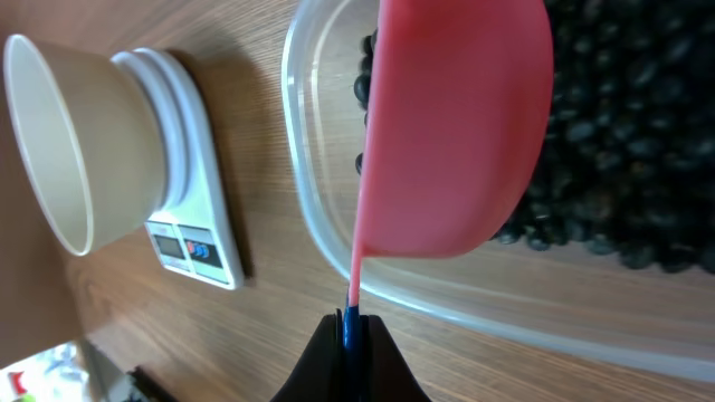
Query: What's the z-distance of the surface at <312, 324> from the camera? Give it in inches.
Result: 11.4 in.
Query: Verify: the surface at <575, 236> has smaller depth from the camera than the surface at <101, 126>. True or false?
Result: True.
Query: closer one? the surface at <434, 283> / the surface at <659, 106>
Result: The surface at <659, 106>.
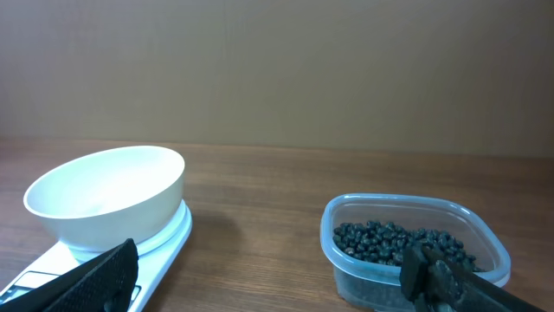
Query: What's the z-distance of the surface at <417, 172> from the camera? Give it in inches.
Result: 20.4 in.
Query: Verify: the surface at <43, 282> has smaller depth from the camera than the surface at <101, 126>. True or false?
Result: True.
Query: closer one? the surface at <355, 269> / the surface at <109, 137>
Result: The surface at <355, 269>.
